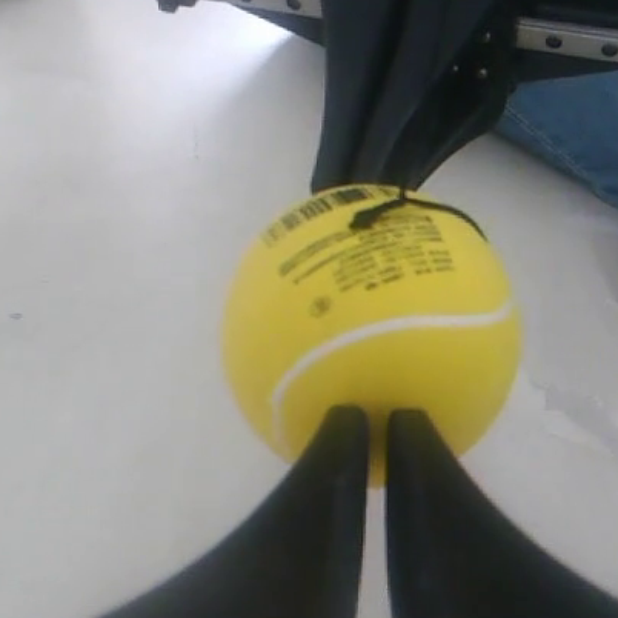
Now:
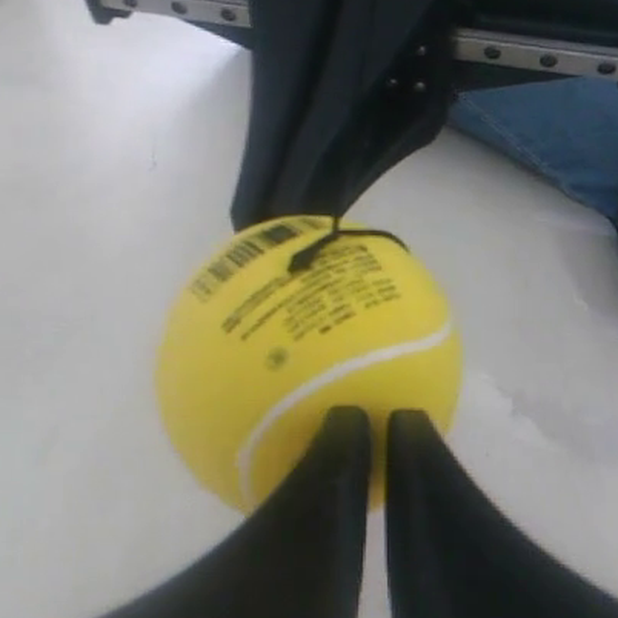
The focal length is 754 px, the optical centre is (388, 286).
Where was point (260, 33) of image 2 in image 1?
[332, 17]
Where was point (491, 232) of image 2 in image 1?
[524, 232]
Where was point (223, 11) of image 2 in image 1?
[289, 0]
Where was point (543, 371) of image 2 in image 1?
[575, 367]
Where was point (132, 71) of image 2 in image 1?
[176, 66]
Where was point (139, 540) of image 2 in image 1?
[185, 512]
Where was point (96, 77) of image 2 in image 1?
[141, 71]
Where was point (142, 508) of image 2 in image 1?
[188, 482]
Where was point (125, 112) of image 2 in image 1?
[169, 106]
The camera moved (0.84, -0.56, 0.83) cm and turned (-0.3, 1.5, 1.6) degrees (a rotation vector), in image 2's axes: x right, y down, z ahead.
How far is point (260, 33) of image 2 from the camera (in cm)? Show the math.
In image 1: (332, 17)
Lens distortion: small
Without the rotation = (332, 17) rotated by (0.3, -1.5, -1.6) degrees = (304, 14)
Parallax in x = 304 - 260 = 44 px
Pixels from centre = 304 - 388 = -84 px
Depth = (focal length · move right - pixels from centre · move ahead) / parallax = (754 · 0.84 - (-84) · 0.83) / 44 = (633.36 - (-69.72)) / 44 = 703.08 / 44 = 16.0 cm
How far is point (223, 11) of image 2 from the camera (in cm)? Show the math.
In image 1: (289, 0)
Lens distortion: small
Without the rotation = (289, 0) rotated by (0.3, -1.5, -1.6) degrees = (261, -2)
Parallax in x = 261 - 223 = 38 px
Pixels from centre = 261 - 388 = -127 px
Depth = (focal length · move right - pixels from centre · move ahead) / parallax = (754 · 0.84 - (-127) · 0.83) / 38 = (633.36 - (-105.41)) / 38 = 738.77 / 38 = 19.4 cm
